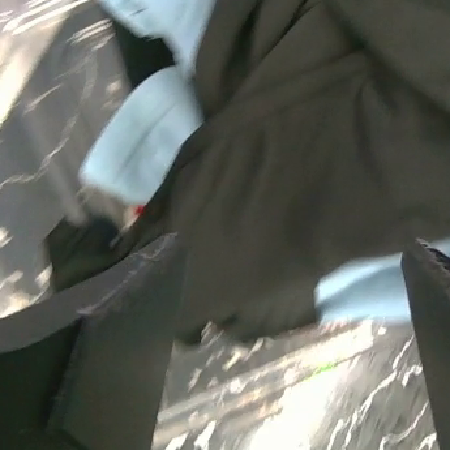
### How far is the black cloth at [423, 30] from my fingertips? Tell me briefly.
Close to 12.2 cm.

